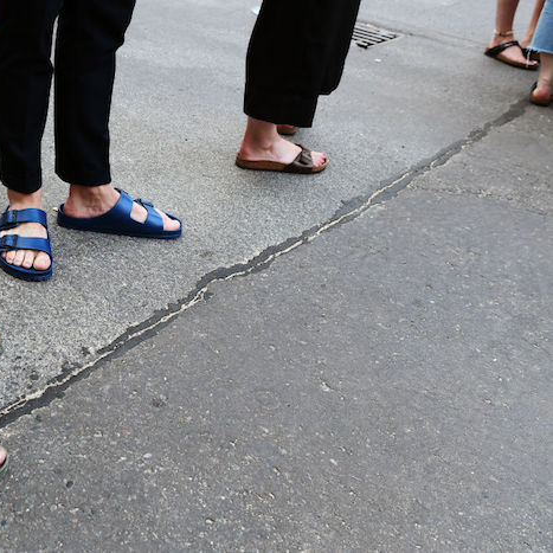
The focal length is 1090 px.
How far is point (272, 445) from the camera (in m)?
1.746
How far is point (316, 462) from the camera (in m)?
1.728
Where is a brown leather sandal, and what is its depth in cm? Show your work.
Pixel: (291, 167)
Endpoints: (237, 165), (327, 164)
Apparent size = sqrt((327 - 237)**2 + (165 - 164)**2) = 90 px
Real size ~ 21.6 cm
Distance = focal length * real size / apparent size = 1090 * 21.6 / 90 = 261.6 cm
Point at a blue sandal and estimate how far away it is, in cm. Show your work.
Pixel: (122, 220)
Endpoints: (58, 217), (181, 225)
Apparent size = sqrt((181 - 58)**2 + (225 - 217)**2) = 123 px
Real size ~ 25.1 cm
Distance = focal length * real size / apparent size = 1090 * 25.1 / 123 = 222.4 cm
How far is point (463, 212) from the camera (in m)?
2.483
